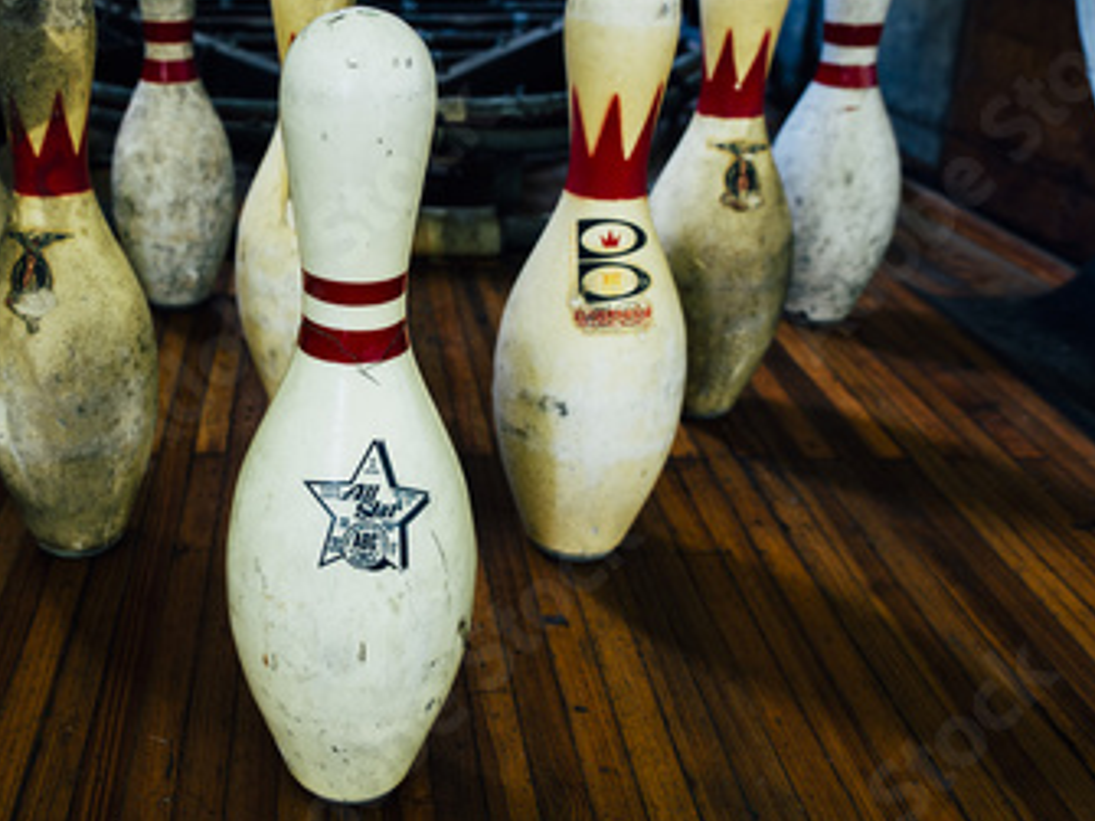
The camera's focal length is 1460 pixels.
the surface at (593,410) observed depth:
34.4 inches.
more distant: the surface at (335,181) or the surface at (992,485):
The surface at (992,485).
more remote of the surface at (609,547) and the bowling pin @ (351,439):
The surface at (609,547).
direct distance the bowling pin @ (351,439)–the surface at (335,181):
4.9 inches.
